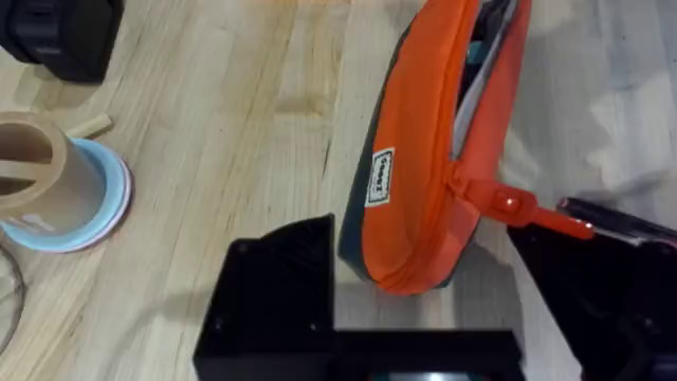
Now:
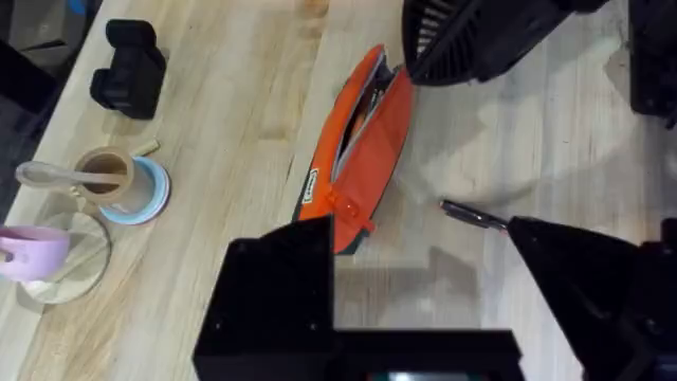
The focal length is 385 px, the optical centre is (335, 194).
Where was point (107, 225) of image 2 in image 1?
[17, 256]
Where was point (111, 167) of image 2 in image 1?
[23, 152]
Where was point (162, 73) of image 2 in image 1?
[116, 16]
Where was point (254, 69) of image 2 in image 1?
[260, 15]
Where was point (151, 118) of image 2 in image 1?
[99, 81]
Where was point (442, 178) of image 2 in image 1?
[553, 166]
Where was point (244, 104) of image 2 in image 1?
[249, 62]
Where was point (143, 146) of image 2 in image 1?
[85, 124]
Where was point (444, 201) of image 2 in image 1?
[569, 200]
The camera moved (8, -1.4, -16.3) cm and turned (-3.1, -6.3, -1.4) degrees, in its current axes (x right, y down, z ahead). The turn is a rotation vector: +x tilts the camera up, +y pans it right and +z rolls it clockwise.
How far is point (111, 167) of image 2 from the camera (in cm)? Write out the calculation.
In image 1: (23, 152)
Lens distortion: small
Without the rotation = (23, 152) rotated by (3.1, 6.3, 1.4) degrees = (87, 128)
Parallax in y = 128 - 167 = -39 px
Pixels from centre = 128 - 194 = -66 px
Depth = (focal length × move down - pixels from centre × move ahead) / parallax = (385 × (-1.4) - (-66) × (-16.3)) / (-39) = (-539 - 1075.8) / (-39) = -1614.8 / (-39) = 41.4 cm
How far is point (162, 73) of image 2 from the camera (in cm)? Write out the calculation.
In image 1: (116, 16)
Lens distortion: small
Without the rotation = (116, 16) rotated by (3.1, 6.3, 1.4) degrees = (168, -4)
Parallax in y = -4 - 73 = -77 px
Pixels from centre = -4 - 194 = -198 px
Depth = (focal length × move down - pixels from centre × move ahead) / parallax = (385 × (-1.4) - (-198) × (-16.3)) / (-77) = (-539 - 3227.4) / (-77) = -3766.4 / (-77) = 48.9 cm
